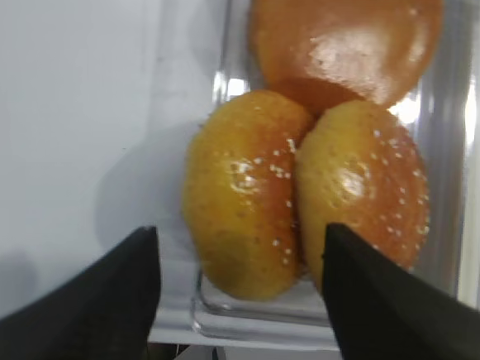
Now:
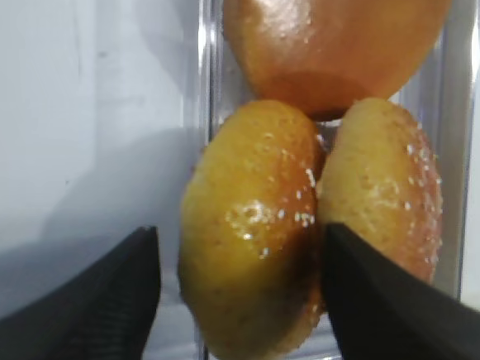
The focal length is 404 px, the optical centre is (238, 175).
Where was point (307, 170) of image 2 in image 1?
[289, 140]
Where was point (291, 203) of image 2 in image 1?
[269, 157]
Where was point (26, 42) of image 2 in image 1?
[109, 47]
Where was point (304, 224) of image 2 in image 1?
[278, 175]
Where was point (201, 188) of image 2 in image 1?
[203, 137]
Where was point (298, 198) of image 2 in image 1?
[276, 155]
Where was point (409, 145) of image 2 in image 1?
[376, 130]
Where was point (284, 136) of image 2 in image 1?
[273, 113]
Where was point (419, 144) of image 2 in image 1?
[392, 135]
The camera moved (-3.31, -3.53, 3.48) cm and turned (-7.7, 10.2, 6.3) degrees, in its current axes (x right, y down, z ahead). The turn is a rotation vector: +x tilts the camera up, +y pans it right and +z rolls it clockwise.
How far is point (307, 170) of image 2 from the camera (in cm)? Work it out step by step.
Match in image 1: (289, 140)
Lens distortion: small
Without the rotation = (289, 140) rotated by (7.7, -10.2, -6.3) degrees = (210, 83)
Parallax in x = 210 - 307 = -97 px
Pixels from centre = 210 - 238 = -28 px
Depth = (focal length × move right - pixels from centre × move ahead) / parallax = (404 × (-3.31) - (-28) × 3.48) / (-97) = (-1337.24 - (-97.44)) / (-97) = -1239.8 / (-97) = 12.8 cm
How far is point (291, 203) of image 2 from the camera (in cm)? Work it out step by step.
Match in image 1: (269, 157)
Lens distortion: small
Without the rotation = (269, 157) rotated by (7.7, -10.2, -6.3) degrees = (192, 102)
Parallax in y = 102 - 203 = -101 px
Pixels from centre = 102 - 175 = -73 px
Depth = (focal length × move down - pixels from centre × move ahead) / parallax = (404 × (-3.53) - (-73) × 3.48) / (-101) = (-1426.12 - (-254.04)) / (-101) = -1172.08 / (-101) = 11.6 cm
